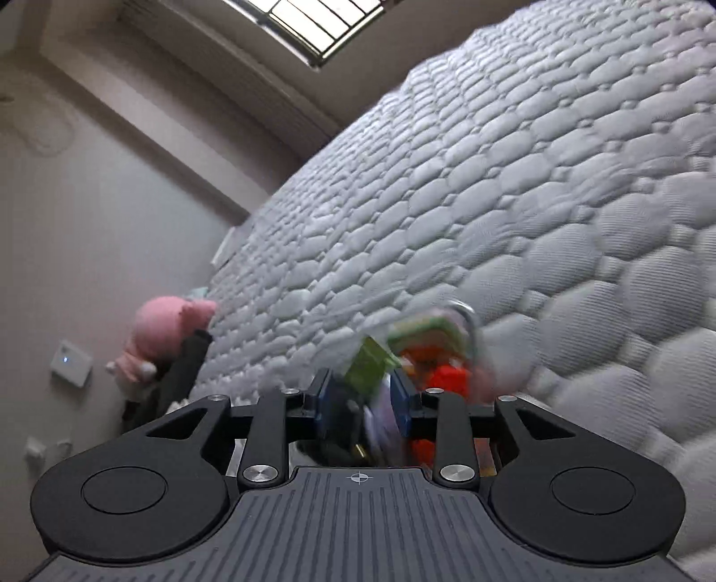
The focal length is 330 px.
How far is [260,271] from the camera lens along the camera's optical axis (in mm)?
884

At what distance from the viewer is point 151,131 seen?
1.342 m

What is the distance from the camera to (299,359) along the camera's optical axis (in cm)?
47.0

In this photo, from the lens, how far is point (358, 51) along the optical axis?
1543mm

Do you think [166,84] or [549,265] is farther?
[166,84]

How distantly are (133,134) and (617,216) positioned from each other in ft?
6.348

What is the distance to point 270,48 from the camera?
5.122 feet

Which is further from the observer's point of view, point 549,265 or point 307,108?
point 307,108

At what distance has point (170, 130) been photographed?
143.8 centimetres

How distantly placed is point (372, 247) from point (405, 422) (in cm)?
42.5

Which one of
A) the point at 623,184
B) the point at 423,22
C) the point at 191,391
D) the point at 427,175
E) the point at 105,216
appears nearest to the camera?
the point at 623,184

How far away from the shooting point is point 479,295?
11.73 inches

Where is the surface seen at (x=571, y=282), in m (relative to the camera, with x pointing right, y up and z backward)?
(0.171, 0.012, -0.228)

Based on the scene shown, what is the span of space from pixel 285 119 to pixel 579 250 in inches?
82.81

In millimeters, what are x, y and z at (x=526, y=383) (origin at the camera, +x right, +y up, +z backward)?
(124, -63, -216)

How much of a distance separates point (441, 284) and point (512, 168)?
0.579 feet

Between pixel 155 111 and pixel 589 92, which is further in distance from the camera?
pixel 155 111

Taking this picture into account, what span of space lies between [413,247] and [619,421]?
1.054 ft

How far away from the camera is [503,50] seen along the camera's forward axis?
0.569 meters

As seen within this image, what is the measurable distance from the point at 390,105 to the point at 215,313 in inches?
34.05

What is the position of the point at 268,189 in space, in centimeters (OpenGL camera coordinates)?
(-53.2, 64.6, -188.2)

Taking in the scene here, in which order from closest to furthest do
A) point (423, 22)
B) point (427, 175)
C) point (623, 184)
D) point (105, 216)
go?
point (623, 184)
point (427, 175)
point (105, 216)
point (423, 22)

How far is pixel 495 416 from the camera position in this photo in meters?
0.081
